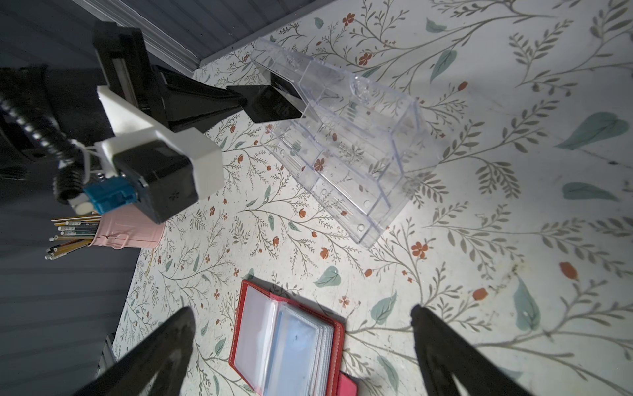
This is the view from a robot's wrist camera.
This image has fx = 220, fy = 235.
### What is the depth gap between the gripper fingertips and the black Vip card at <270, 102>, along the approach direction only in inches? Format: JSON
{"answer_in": 6.6}

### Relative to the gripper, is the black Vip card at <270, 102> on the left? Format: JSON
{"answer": true}

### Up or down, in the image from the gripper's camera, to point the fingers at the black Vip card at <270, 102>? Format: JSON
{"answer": "up"}

